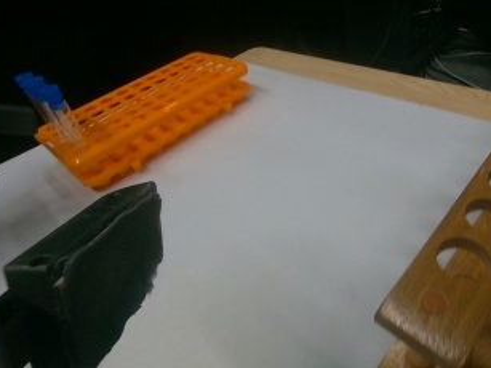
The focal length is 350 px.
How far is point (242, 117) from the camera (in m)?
0.448
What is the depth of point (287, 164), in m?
0.360
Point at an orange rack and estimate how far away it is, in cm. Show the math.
Pixel: (159, 108)
Edges: (62, 162), (246, 70)
Apparent span = sqrt((246 - 62)^2 + (162 - 70)^2) = 206 px
Physical span: about 23.6 cm
Depth = focal length * physical span / apparent span = 350 * 23.6 / 206 = 40.1 cm
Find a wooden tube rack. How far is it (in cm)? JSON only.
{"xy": [464, 322], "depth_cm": 13.1}
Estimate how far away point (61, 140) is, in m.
0.372
